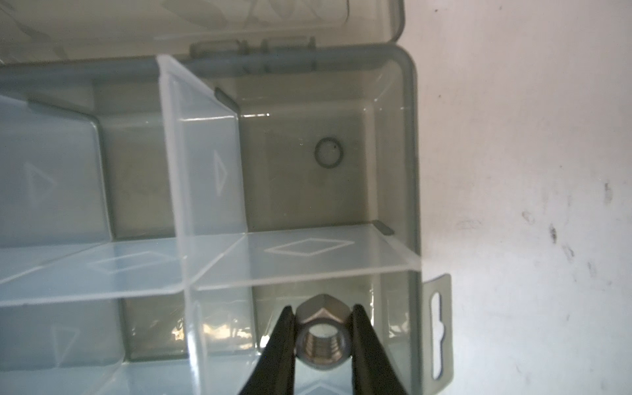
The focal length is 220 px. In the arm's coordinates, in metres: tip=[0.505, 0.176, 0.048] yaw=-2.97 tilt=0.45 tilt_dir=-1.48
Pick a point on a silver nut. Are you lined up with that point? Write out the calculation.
Silver nut: pixel (323, 338)
Spot straight below the gripper: (320, 322)
Offset right in the image ≈ 0.001 m
Offset up in the image ≈ -0.003 m
Image right, in the arm's axes = (cos(yaw), sin(yaw)) = (cos(-2.97), sin(-2.97)) = (-0.985, -0.171)
Image up, in the arm's axes = (-sin(yaw), cos(yaw)) = (0.171, -0.985)
Move = offset right × image right + offset up × image up = 0.001 × (-0.985, -0.171) + (-0.003) × (0.171, -0.985) = (-0.001, 0.003) m
New position = tip + move = (0.505, 0.176) + (-0.001, 0.003) = (0.504, 0.179) m
Length of the move = √((-0.001)² + 0.003²) = 0.003 m
Lined up (within 0.02 m)? 0.003 < 0.02, so yes
